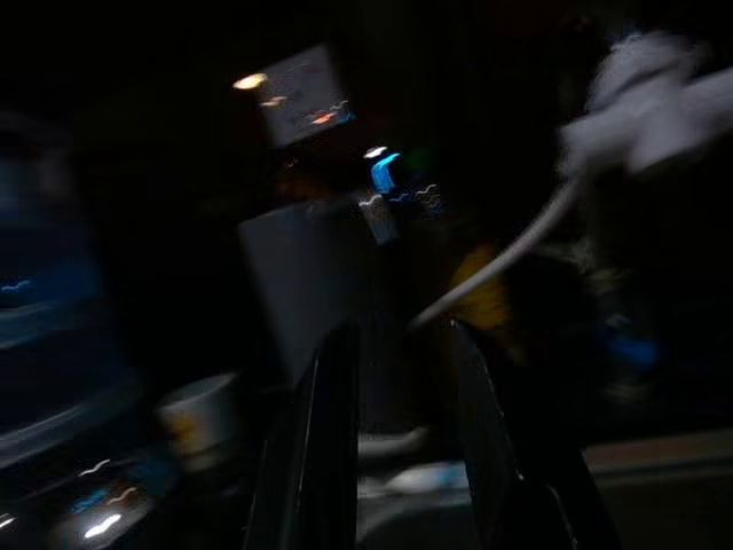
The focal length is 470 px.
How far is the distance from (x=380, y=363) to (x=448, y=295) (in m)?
0.088

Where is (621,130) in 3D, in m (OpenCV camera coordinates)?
(0.123, -0.066, 0.221)

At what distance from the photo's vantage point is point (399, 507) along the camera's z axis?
1.256 feet

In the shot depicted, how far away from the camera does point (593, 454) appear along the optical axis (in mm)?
362

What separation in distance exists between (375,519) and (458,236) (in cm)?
24.8

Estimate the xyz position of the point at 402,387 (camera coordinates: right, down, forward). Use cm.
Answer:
(3.6, 11.3, 43.8)

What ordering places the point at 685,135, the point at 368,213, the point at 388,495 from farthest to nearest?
1. the point at 388,495
2. the point at 368,213
3. the point at 685,135

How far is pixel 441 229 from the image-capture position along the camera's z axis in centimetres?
41.5

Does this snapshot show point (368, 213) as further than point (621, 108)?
Yes

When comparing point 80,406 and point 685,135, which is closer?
point 685,135

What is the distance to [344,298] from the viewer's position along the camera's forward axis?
0.394 meters

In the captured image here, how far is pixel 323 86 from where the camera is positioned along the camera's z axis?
0.493 m

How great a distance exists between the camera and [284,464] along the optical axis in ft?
0.227

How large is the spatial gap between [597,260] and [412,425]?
8.72 inches

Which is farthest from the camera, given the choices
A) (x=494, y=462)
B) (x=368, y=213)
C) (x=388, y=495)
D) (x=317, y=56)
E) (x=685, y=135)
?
(x=317, y=56)

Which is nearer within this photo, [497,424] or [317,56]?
[497,424]

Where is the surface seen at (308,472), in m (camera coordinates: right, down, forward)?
(-0.008, 0.030, 0.067)

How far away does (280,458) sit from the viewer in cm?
7.0

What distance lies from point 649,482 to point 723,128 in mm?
259

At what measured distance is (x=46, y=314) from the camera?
17.48 inches

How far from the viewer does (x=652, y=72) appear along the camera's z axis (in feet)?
0.707

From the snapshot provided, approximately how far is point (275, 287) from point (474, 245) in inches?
7.10

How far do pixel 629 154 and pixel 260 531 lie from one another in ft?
0.752
